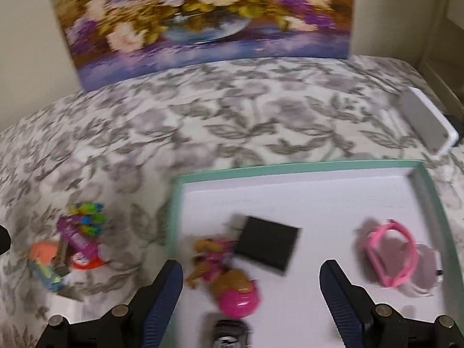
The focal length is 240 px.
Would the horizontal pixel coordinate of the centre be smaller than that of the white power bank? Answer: yes
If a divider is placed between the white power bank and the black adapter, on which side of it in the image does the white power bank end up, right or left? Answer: right
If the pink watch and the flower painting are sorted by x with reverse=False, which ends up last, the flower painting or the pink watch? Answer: the pink watch
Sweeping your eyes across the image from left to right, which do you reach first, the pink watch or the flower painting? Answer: the flower painting
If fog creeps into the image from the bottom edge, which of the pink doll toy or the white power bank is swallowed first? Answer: the pink doll toy
